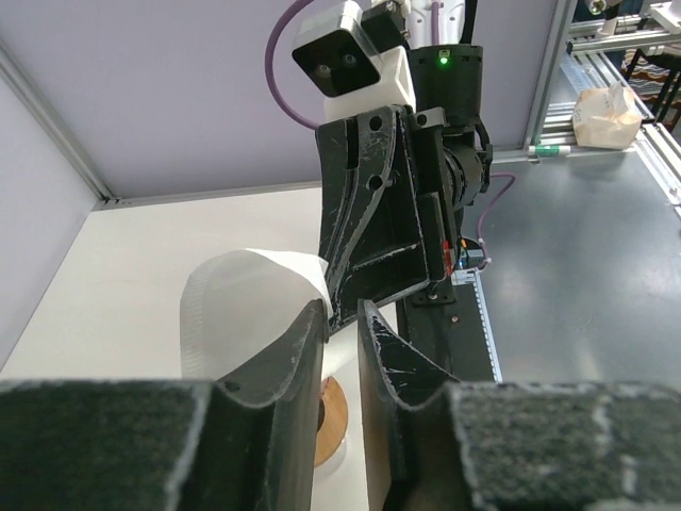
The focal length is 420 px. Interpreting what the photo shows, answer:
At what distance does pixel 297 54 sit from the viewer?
23.0 cm

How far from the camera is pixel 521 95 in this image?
2.724 ft

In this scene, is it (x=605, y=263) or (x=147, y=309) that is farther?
(x=147, y=309)

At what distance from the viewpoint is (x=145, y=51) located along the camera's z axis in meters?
0.782

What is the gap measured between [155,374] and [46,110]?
24.51 inches

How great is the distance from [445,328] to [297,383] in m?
0.614

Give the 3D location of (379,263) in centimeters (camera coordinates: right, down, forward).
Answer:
(1.9, 0.3, 22.6)

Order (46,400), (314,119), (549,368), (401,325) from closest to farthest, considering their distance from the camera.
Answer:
1. (46,400)
2. (549,368)
3. (401,325)
4. (314,119)

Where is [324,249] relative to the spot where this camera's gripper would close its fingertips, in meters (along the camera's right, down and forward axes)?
(-0.008, -0.022, 0.064)

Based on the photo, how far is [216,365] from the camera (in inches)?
6.11

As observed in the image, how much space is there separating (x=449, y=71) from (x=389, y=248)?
132 millimetres

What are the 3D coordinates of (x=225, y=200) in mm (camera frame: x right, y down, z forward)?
(-269, -131, 938)

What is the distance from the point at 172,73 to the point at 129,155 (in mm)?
255

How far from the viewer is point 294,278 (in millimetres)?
160

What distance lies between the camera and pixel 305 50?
0.227 m

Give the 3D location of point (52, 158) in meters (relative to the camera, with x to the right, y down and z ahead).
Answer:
(-0.637, -0.219, 0.899)

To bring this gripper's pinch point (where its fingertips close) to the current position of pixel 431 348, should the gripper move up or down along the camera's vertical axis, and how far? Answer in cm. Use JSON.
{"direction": "down", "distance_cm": 12.2}

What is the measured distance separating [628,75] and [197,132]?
4.207ft

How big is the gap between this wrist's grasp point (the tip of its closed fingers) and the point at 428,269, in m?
0.099

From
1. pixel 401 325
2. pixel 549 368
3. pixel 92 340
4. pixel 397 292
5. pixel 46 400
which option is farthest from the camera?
pixel 92 340

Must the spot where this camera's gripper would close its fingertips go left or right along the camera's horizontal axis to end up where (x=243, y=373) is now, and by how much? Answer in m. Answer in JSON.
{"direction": "left", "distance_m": 0.019}

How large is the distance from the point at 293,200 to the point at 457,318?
1.439 ft

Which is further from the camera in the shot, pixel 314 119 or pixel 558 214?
pixel 314 119

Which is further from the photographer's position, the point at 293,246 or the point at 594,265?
the point at 293,246

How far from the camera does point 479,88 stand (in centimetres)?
28.7

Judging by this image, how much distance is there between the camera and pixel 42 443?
0.032 meters

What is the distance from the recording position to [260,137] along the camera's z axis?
920 mm
